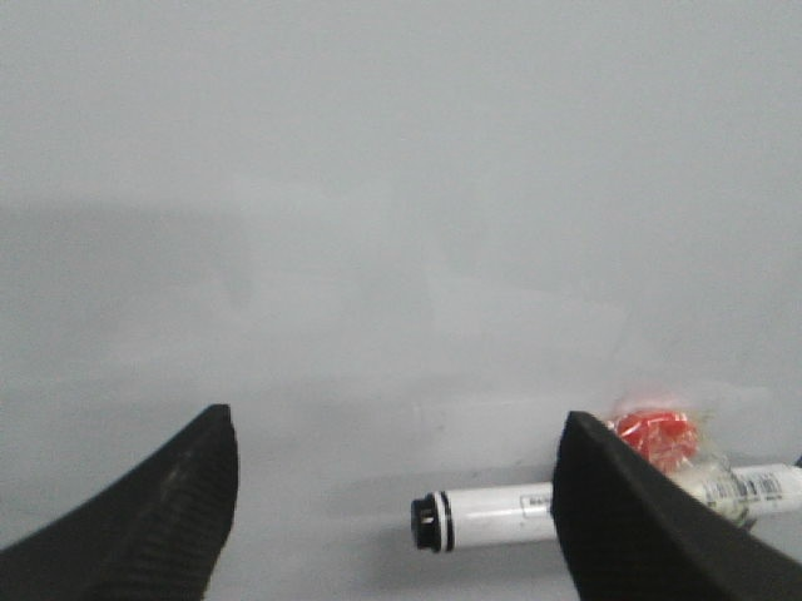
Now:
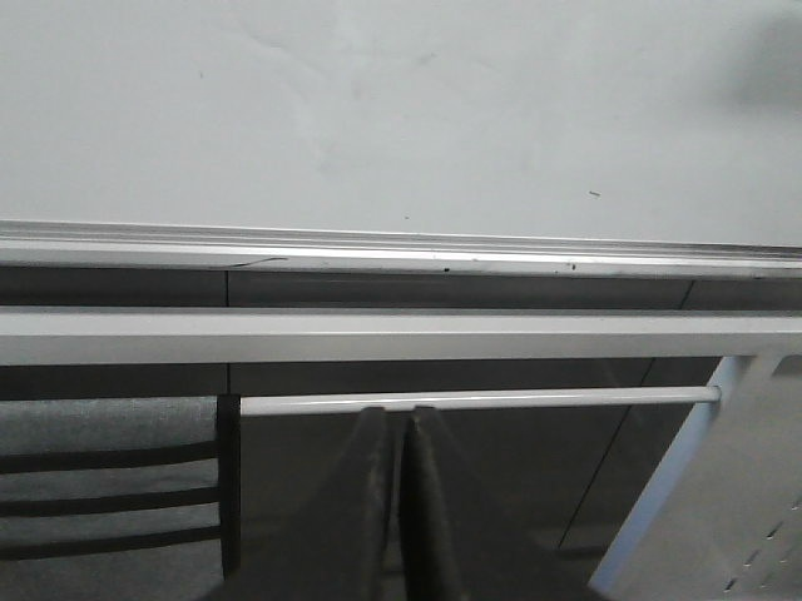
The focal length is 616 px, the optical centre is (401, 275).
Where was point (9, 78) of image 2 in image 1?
out of view
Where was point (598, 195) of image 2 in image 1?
out of view
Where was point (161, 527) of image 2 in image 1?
out of view
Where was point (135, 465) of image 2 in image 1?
out of view
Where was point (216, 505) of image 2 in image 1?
out of view
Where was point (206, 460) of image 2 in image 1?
out of view
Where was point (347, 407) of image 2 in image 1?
out of view
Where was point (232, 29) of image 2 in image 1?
out of view
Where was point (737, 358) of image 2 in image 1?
out of view
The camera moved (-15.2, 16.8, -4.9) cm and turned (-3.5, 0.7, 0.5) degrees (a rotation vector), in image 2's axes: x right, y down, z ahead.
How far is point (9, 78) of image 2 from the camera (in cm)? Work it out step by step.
In image 1: out of view, so can't triangulate
Estimated depth ≈ 21.3 cm
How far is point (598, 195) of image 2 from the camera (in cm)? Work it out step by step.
In image 1: out of view, so can't triangulate
Estimated depth ≈ 28.3 cm
